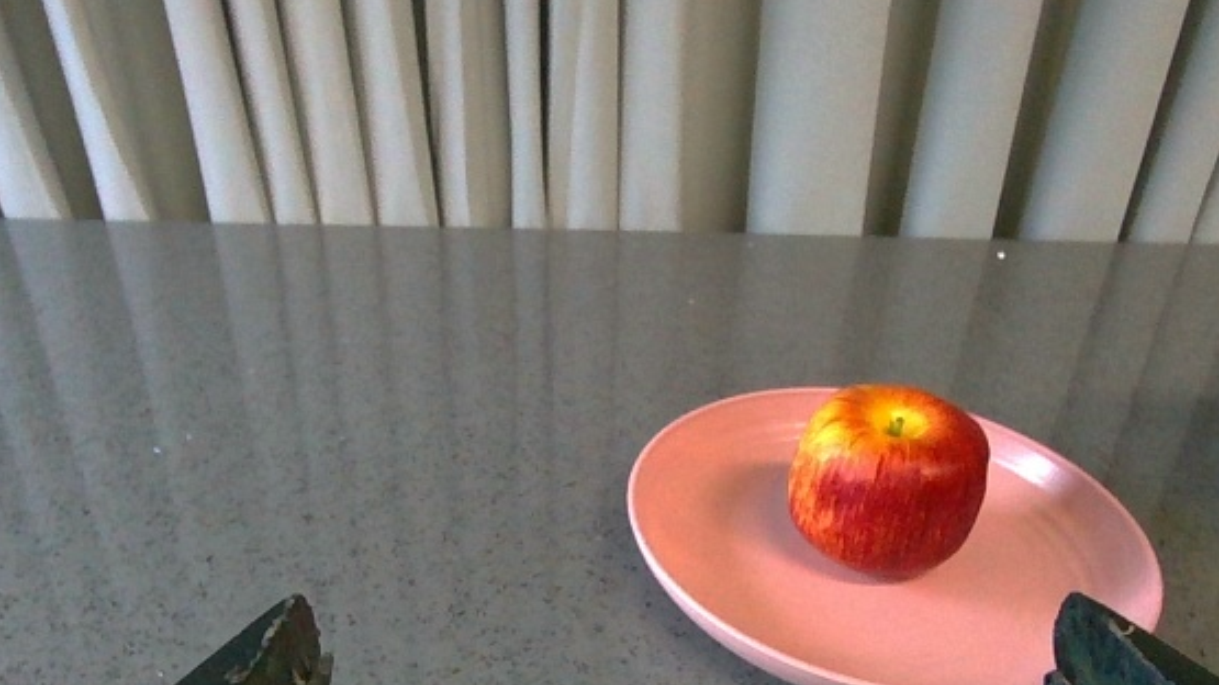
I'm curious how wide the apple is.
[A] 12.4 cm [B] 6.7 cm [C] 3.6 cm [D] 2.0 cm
[B]
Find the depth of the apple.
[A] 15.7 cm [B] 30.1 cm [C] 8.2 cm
[B]
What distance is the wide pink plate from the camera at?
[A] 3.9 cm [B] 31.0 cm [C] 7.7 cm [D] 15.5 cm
[B]
